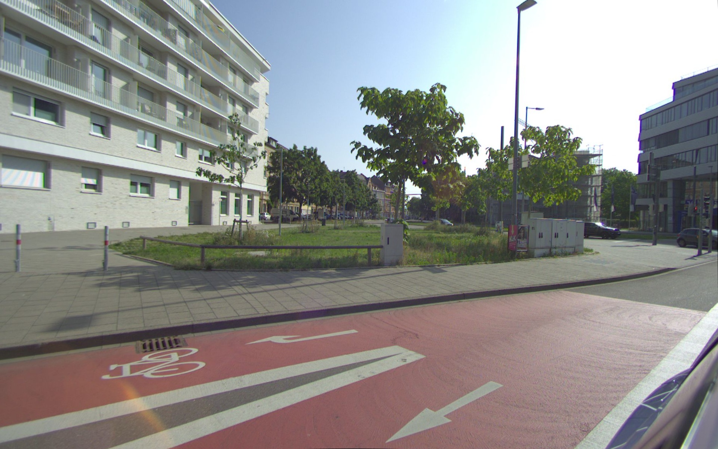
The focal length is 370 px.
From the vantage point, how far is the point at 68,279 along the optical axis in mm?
7032

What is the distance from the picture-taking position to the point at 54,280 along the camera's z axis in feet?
22.7

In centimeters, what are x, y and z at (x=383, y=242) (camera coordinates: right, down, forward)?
(82, 60, 1035)

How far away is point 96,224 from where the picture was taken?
21.8 m

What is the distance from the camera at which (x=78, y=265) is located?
28.0 feet

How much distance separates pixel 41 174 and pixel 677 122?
7764 centimetres

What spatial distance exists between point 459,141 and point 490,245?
574 centimetres

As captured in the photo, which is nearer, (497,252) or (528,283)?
(528,283)

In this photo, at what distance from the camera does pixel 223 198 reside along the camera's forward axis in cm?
3726

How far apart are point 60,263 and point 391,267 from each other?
809 cm

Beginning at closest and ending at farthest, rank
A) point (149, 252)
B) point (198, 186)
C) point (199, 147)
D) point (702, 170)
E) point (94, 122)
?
point (149, 252), point (94, 122), point (199, 147), point (198, 186), point (702, 170)

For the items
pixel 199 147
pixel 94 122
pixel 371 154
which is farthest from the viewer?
pixel 199 147

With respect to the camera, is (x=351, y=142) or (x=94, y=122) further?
(x=94, y=122)

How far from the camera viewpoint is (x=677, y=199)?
58.8 metres

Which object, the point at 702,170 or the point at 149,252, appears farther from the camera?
the point at 702,170

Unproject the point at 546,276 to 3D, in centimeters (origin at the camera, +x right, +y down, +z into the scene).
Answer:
(484, 137, 937)

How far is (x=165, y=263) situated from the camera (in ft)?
30.2

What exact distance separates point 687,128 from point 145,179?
71.6 metres

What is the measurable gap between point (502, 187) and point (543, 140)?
38.2 ft

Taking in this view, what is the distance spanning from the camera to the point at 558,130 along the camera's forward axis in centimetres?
1696

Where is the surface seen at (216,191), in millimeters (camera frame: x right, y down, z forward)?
(-12793, -2579, 34527)

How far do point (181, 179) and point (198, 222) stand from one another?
18.4 feet

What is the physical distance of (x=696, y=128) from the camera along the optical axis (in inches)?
2127
